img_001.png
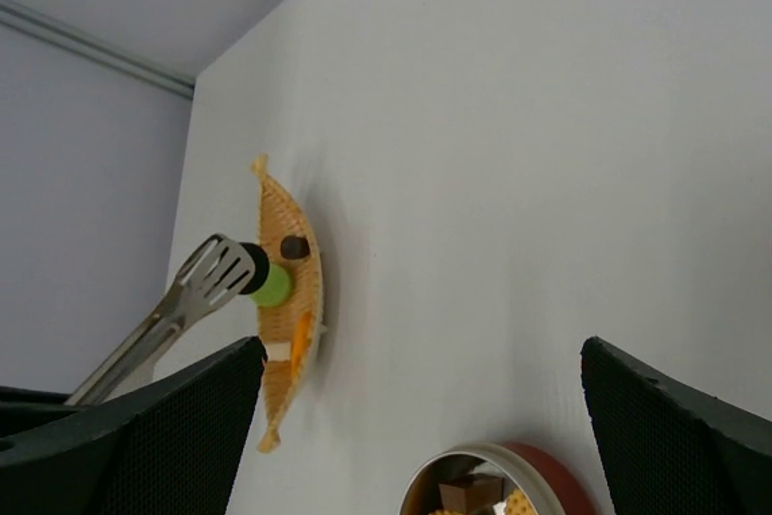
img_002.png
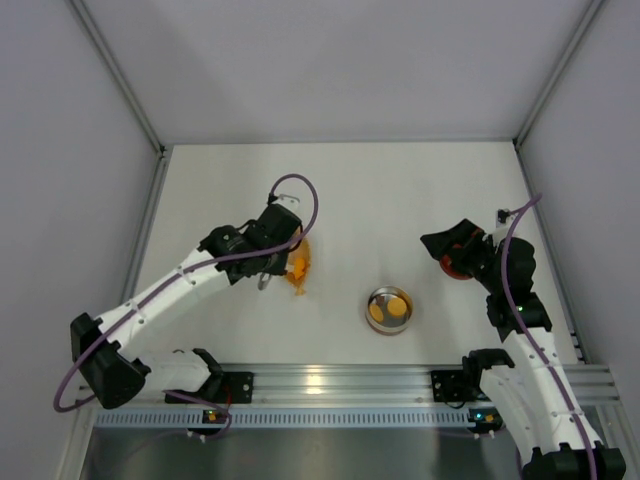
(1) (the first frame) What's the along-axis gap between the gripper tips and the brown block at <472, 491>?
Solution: 0.8 inches.
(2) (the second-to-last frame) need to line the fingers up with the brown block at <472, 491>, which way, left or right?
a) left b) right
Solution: b
